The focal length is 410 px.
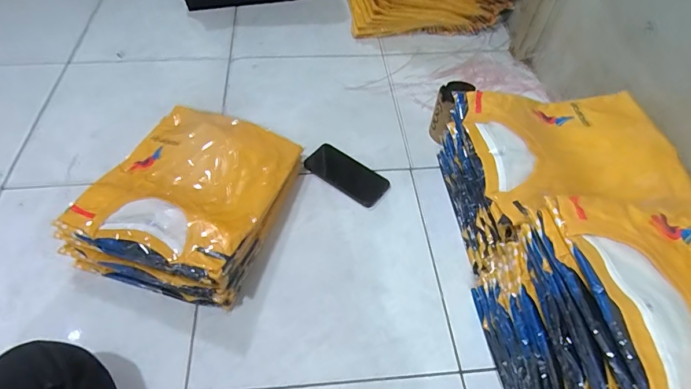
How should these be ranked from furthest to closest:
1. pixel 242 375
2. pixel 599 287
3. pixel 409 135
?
1. pixel 409 135
2. pixel 242 375
3. pixel 599 287

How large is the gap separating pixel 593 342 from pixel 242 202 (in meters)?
0.522

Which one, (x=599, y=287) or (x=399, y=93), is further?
(x=399, y=93)

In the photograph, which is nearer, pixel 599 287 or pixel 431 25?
pixel 599 287

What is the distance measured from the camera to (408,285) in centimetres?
70.2

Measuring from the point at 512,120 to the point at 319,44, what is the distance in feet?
2.009

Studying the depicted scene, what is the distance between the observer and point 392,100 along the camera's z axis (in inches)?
39.08

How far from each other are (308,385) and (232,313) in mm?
164

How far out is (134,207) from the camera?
635mm

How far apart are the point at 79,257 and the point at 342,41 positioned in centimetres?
80.3

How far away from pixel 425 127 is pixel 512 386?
0.574 meters

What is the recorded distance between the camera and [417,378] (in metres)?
0.600

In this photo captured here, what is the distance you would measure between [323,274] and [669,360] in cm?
47.6

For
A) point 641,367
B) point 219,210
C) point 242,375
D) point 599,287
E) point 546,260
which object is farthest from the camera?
point 219,210

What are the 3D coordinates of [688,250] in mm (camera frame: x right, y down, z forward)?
(405, 66, 479)

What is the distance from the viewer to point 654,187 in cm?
61.3

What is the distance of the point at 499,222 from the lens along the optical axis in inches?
21.63

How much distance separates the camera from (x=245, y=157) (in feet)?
2.402

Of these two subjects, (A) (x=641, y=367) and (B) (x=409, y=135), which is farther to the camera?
(B) (x=409, y=135)

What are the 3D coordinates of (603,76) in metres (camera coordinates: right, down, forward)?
(0.541, -0.248, 0.851)

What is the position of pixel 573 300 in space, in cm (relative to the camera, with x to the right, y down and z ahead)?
(23.7, 11.0, 42.4)

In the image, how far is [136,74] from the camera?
1029mm

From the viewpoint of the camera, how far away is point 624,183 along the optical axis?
63.1 cm
